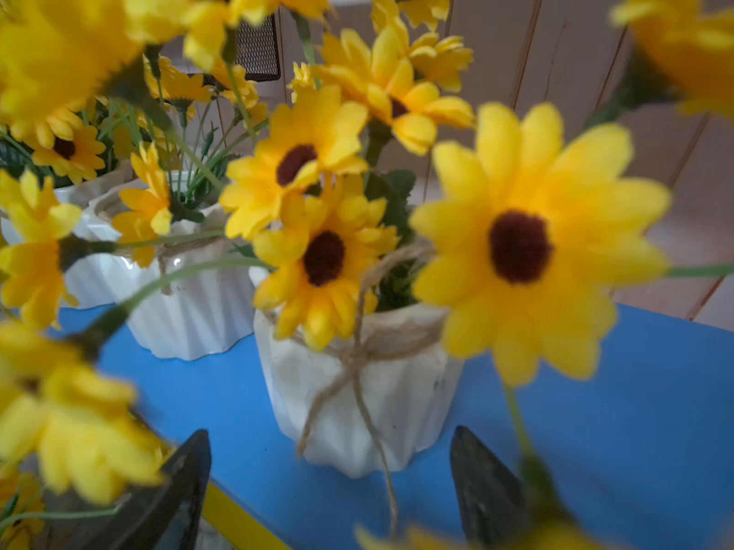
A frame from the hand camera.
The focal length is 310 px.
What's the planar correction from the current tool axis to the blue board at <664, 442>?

14.3 cm to the right, 3.3 cm down.

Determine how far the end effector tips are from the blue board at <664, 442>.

Roughly 14.9 cm.

